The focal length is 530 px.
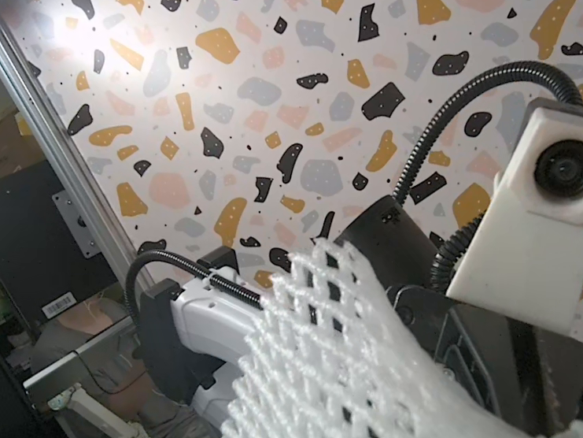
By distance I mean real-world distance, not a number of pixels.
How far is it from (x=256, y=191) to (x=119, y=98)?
233 millimetres

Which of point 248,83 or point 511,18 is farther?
point 248,83

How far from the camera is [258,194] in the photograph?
78.3cm

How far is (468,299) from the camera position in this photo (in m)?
0.202

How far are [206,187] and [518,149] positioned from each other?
25.24 inches

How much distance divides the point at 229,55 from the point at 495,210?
0.634 metres

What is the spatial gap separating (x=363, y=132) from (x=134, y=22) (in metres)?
0.354

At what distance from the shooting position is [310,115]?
75.5cm

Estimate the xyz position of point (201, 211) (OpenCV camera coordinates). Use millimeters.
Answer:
(-129, -7, 802)

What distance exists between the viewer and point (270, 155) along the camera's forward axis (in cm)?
77.4

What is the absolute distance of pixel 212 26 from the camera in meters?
0.772

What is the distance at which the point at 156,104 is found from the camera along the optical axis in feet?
2.620

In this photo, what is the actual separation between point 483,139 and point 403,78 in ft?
0.436

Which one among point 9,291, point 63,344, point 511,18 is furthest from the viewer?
point 63,344

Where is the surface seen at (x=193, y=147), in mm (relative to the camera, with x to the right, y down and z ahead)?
(-137, -93, 795)

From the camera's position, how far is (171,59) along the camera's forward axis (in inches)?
31.01

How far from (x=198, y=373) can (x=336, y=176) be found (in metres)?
0.362

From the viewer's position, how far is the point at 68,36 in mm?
812

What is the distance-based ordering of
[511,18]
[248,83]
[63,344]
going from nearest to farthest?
[511,18] → [248,83] → [63,344]

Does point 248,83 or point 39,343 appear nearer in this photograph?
point 248,83

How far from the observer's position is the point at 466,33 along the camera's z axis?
69.3 cm

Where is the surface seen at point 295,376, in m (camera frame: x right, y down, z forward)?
(0.001, 0.033, 0.118)
